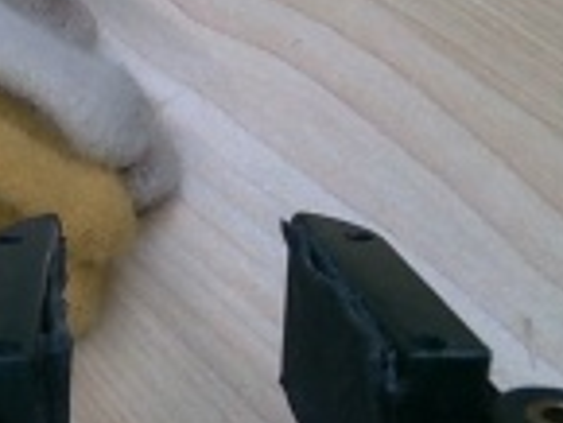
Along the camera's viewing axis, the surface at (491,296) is 17.1 cm out.
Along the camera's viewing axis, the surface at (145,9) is 19.3 cm out.
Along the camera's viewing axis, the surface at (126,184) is 15.9 cm out.
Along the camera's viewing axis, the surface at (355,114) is 18.6 cm out.
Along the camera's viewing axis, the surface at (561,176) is 18.5 cm out.
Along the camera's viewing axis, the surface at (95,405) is 15.0 cm out.
